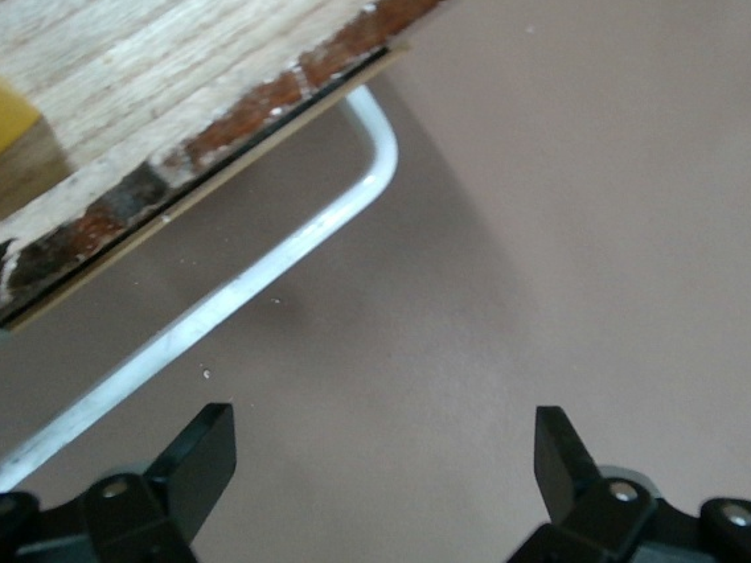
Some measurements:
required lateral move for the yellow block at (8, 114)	Left.
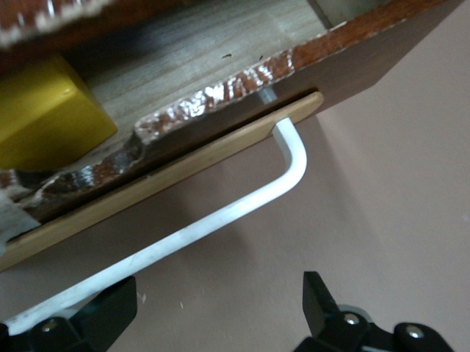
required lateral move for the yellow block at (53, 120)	Left.
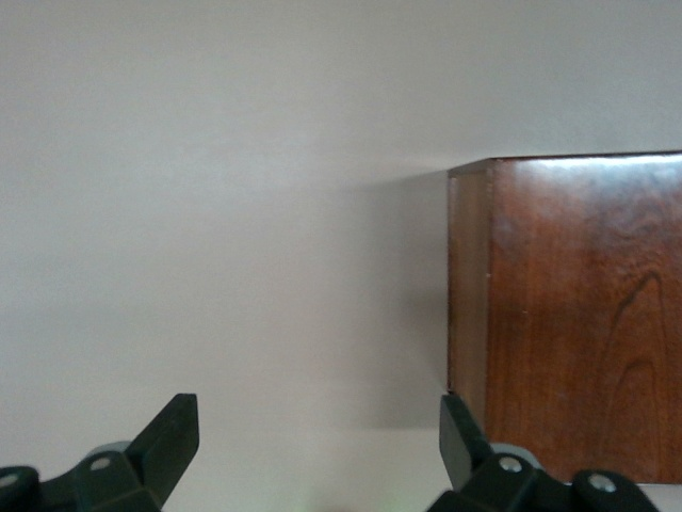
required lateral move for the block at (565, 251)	Right.
